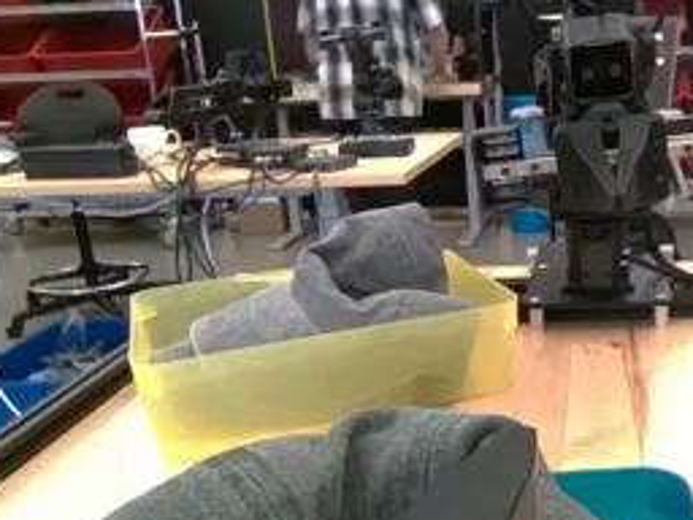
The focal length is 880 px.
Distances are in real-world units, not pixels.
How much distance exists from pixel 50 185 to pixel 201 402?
212.0 centimetres

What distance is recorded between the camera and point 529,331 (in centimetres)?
77.9

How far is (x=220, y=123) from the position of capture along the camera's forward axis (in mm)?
2960

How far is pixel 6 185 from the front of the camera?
2.63m

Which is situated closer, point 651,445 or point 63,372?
point 651,445

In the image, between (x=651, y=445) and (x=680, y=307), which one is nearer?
(x=651, y=445)

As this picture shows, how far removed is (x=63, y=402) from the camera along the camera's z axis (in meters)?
0.69

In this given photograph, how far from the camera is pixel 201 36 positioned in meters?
5.64

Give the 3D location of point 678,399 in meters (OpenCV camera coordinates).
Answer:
(0.238, 0.100, 0.597)

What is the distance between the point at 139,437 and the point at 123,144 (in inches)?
85.23

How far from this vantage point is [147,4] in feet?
18.59

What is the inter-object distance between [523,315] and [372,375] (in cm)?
24.8

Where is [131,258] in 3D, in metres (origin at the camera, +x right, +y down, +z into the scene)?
(-1.020, 0.005, 4.690)

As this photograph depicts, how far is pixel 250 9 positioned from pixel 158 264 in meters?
1.82

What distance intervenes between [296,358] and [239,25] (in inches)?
205.13

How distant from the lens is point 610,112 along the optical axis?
587 mm

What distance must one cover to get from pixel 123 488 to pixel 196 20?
533.5 centimetres

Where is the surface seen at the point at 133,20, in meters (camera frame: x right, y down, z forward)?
(-1.205, -1.411, 5.734)

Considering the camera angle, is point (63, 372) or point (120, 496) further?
point (63, 372)

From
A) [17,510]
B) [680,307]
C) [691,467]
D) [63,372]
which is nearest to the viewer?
[691,467]

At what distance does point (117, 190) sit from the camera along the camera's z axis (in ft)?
8.35

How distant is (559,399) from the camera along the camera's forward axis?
623mm

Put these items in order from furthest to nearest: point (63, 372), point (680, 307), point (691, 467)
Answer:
point (63, 372), point (680, 307), point (691, 467)
